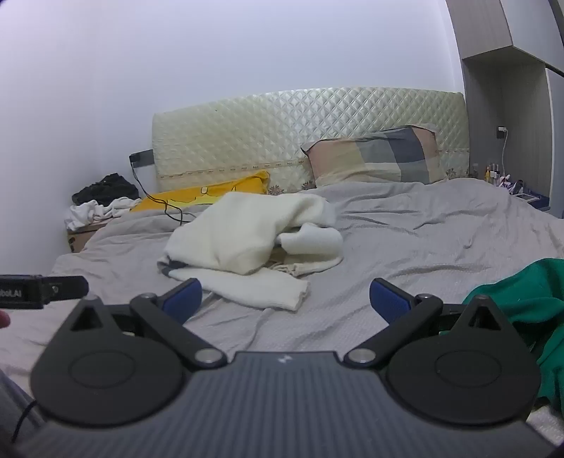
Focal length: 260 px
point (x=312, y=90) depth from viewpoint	4.1 feet.
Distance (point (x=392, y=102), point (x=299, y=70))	1.7 feet.
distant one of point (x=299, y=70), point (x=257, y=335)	Point (x=299, y=70).
